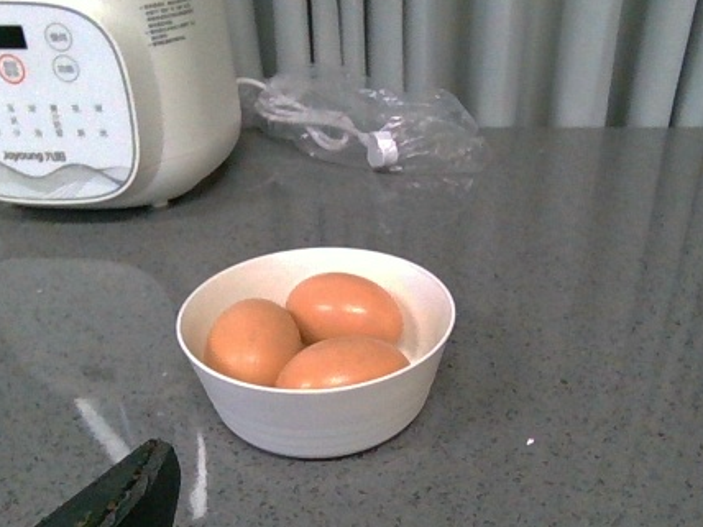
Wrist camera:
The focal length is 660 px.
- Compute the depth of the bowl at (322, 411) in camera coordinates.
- Maybe 23.7 centimetres.
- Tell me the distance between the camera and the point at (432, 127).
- Roughly 57.7 centimetres.
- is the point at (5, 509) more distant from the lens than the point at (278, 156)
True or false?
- False
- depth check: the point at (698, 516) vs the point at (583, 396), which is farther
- Probably the point at (583, 396).
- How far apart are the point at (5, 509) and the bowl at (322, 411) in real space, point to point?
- It's about 12.9 centimetres.
